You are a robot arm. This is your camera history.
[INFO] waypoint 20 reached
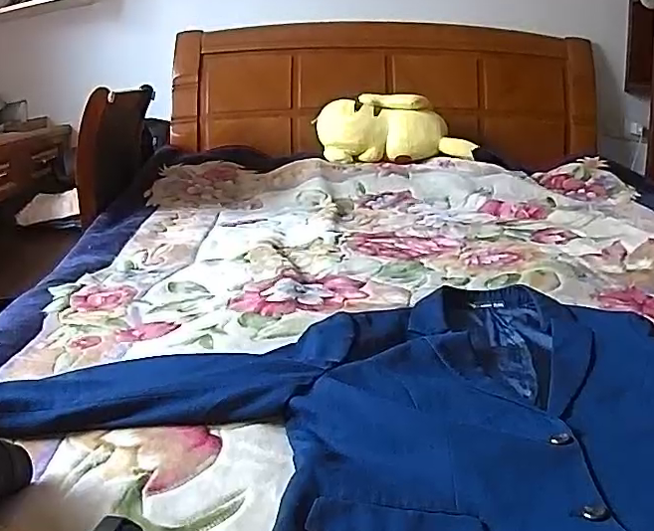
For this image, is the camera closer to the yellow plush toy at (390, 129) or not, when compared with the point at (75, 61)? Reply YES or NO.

YES

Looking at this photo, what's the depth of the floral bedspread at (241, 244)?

around 1.2 meters

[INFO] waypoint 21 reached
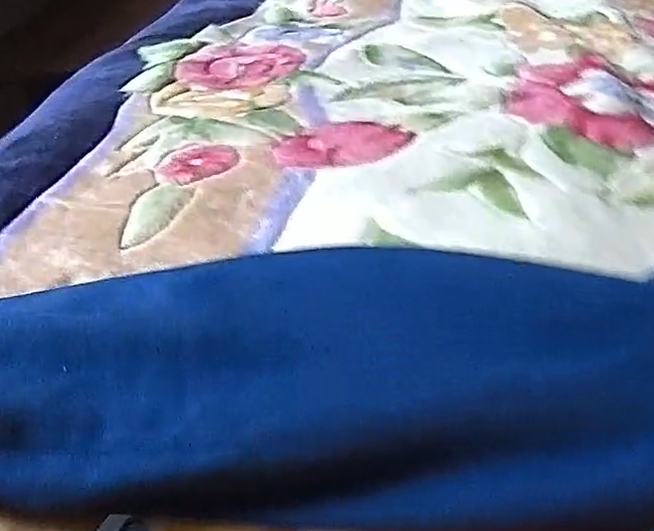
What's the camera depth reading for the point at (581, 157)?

around 0.4 meters

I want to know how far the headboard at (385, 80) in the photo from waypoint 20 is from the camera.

around 2.0 meters

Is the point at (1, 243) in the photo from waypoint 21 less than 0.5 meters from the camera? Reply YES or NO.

YES

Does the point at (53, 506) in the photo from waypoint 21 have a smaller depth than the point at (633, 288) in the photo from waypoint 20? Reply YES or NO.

YES

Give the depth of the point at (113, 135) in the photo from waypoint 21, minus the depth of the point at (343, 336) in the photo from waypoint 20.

-0.3 meters

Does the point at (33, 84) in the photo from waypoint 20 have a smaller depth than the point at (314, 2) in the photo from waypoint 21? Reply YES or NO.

NO

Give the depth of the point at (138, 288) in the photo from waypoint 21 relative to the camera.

around 0.2 meters

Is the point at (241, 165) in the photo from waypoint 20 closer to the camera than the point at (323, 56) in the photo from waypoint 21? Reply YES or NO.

NO

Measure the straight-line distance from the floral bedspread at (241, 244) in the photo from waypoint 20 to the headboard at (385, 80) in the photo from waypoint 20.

around 1.0 meters

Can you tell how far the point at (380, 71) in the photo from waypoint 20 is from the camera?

around 2.0 meters

